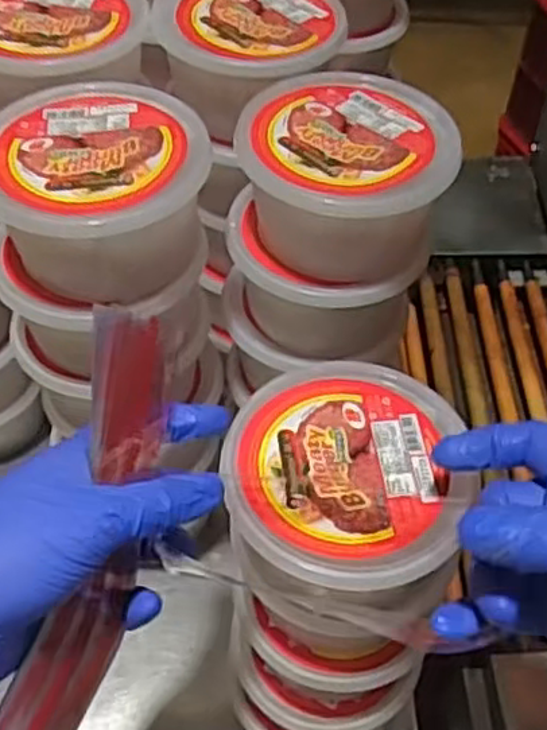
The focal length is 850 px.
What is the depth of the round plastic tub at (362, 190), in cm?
47.0
